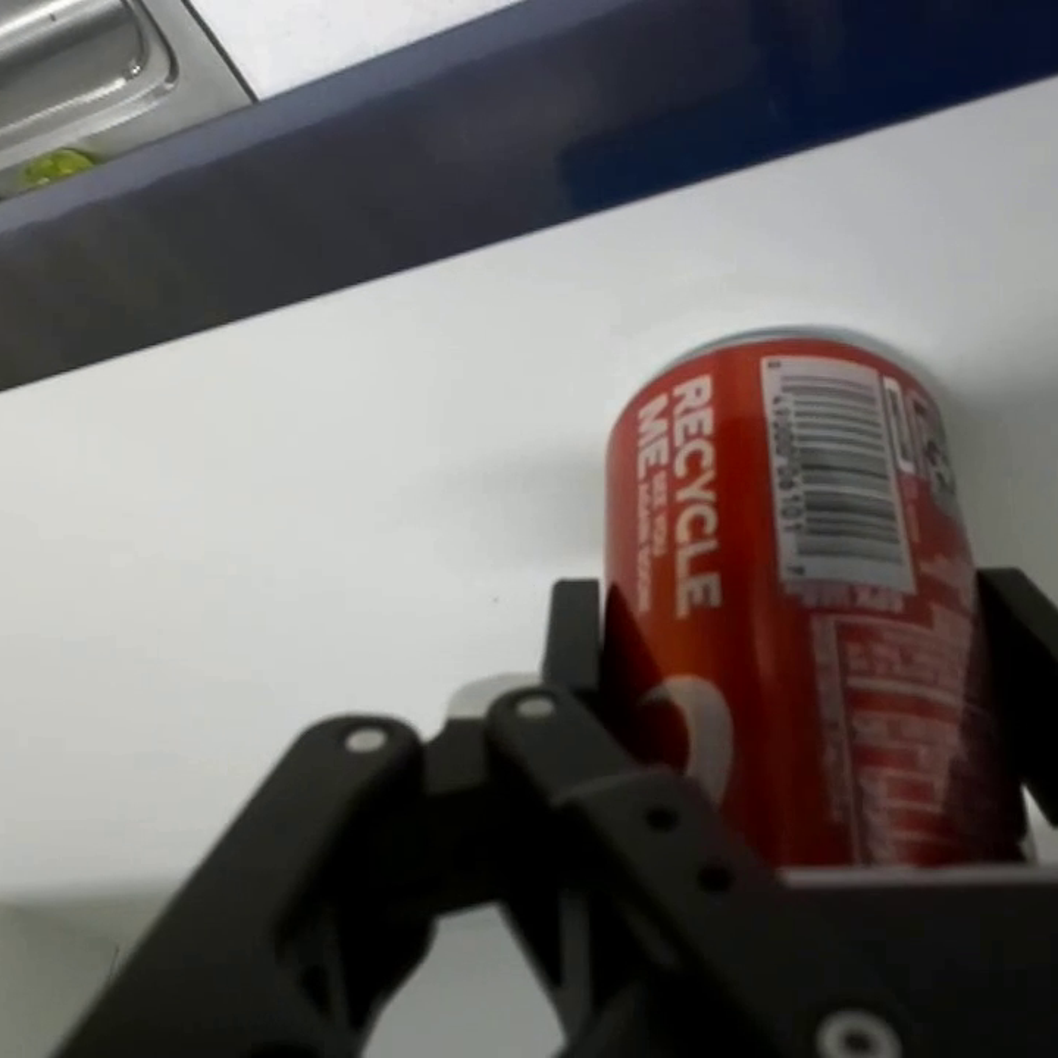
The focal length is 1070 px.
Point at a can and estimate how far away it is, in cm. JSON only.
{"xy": [792, 589], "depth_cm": 13.9}
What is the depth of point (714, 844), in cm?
9.0
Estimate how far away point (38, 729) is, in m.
0.300
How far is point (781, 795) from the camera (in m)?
0.126
